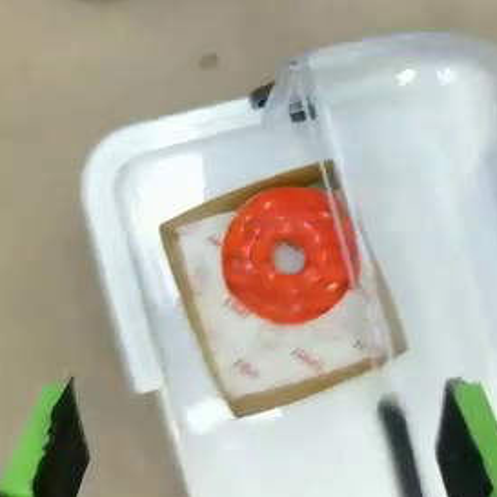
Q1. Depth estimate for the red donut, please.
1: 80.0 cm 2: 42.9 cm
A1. 2

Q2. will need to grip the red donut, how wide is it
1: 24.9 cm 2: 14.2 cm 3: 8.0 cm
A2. 3

